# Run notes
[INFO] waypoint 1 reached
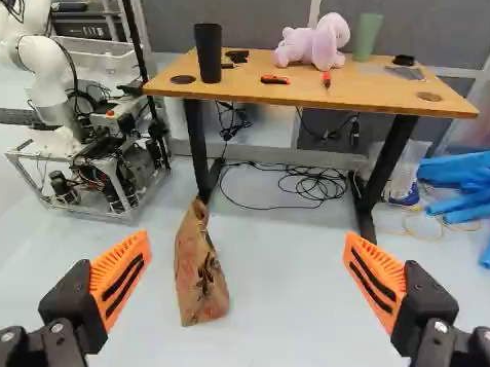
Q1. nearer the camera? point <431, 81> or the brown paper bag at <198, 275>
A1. The brown paper bag at <198, 275>.

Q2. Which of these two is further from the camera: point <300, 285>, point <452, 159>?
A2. Point <452, 159>.

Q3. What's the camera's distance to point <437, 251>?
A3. 116.4 centimeters.

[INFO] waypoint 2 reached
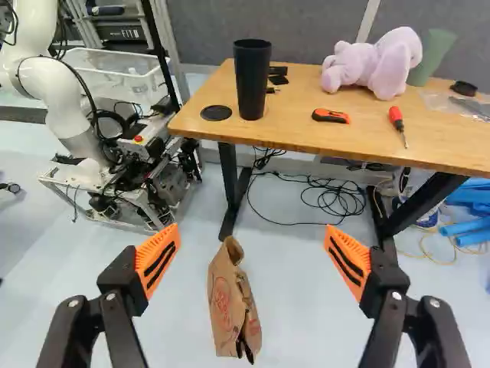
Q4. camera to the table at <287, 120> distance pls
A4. 51.5 centimeters.

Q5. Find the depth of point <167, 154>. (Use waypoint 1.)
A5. 154.2 centimeters.

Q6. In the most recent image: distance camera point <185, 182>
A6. 111.5 centimeters.

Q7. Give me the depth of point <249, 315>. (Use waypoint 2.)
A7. 55.2 centimeters.

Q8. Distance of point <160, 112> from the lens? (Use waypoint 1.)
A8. 138.9 centimeters.

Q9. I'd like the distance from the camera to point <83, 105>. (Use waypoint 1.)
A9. 116.1 centimeters.

